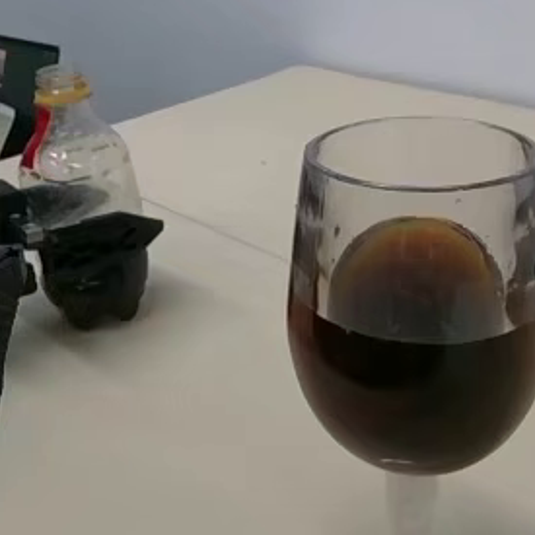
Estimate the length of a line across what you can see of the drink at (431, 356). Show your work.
Real span ≈ 6.2 cm
Edges: (343, 255), (504, 440)
Span in the image = sqrt((504 - 343)^2 + (440 - 255)^2) = 245 px
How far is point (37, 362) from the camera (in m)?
0.414
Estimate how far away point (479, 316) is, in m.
0.173
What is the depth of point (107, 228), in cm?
42.3
